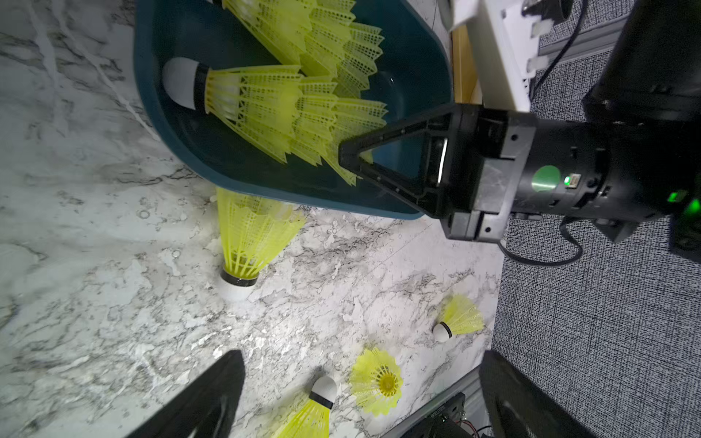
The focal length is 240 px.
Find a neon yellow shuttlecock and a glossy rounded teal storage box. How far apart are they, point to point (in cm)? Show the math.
Neon yellow shuttlecock: at (376, 375), depth ≈ 31.1 cm
Glossy rounded teal storage box: at (181, 28), depth ≈ 15.6 cm
Difference in the image plane ≈ 32.7 cm
Depth difference = 31.1 − 15.6 = 15.5 cm
Straight-line distance = √(difference in the image plane² + depth difference²) = √(32.7² + 15.5²) = 36.2 cm
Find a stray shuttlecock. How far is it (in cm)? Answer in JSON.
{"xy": [259, 222], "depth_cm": 15.5}
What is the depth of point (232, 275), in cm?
17.2
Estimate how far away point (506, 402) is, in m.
0.076
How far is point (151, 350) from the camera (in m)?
0.168
